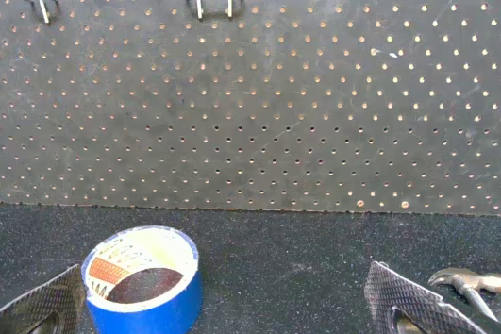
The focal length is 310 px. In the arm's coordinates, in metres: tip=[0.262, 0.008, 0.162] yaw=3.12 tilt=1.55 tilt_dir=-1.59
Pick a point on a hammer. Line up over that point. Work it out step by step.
Hammer: at (467, 281)
Going straight down, the gripper lands: below the picture
Gap right in the picture ≈ 0.205 m
Gap up in the picture ≈ 0.117 m
Picture right, in the arm's axes = (cos(yaw), sin(yaw)) = (cos(3.12), sin(3.12)) = (-1.000, 0.022)
Picture up, in the arm's axes = (-sin(yaw), cos(yaw)) = (-0.022, -1.000)
Move = gap right × picture right + gap up × picture up = 0.205 × (-1.000, 0.022) + 0.117 × (-0.022, -1.000) = (-0.208, -0.112) m
New position = tip + move = (0.262, 0.008) + (-0.208, -0.112) = (0.054, -0.104) m
Length of the move = √((-0.208)² + (-0.112)²) = 0.236 m
Lined up before moving (within 0.02 m)? 0.236 ≥ 0.02, so no
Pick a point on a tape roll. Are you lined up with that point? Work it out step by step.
Tape roll: at (140, 273)
Going straight down, the gripper lands: below the picture
Gap right in the picture ≈ -0.089 m
Gap up in the picture ≈ 0.137 m
Picture right, in the arm's axes = (cos(yaw), sin(yaw)) = (cos(3.12), sin(3.12)) = (-1.000, 0.022)
Picture up, in the arm's axes = (-sin(yaw), cos(yaw)) = (-0.022, -1.000)
Move = gap right × picture right + gap up × picture up = -0.089 × (-1.000, 0.022) + 0.137 × (-0.022, -1.000) = (0.086, -0.139) m
New position = tip + move = (0.262, 0.008) + (0.086, -0.139) = (0.348, -0.131) m
Length of the move = √(0.086² + (-0.139)²) = 0.163 m
Lined up (within 0.02 m)? 0.163 ≥ 0.02, so no
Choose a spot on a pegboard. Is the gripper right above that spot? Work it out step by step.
Pegboard: at (299, 105)
Going straight down, the gripper lands: below the picture
Gap right in the picture ≈ 0.071 m
Gap up in the picture ≈ 0.246 m
Picture right, in the arm's axes = (cos(yaw), sin(yaw)) = (cos(3.12), sin(3.12)) = (-1.000, 0.022)
Picture up, in the arm's axes = (-sin(yaw), cos(yaw)) = (-0.022, -1.000)
Move = gap right × picture right + gap up × picture up = 0.071 × (-1.000, 0.022) + 0.246 × (-0.022, -1.000) = (-0.076, -0.244) m
New position = tip + move = (0.262, 0.008) + (-0.076, -0.244) = (0.186, -0.236) m
Length of the move = √((-0.076)² + (-0.244)²) = 0.256 m
Lined up (within 0.02 m)? 0.256 ≥ 0.02, so no
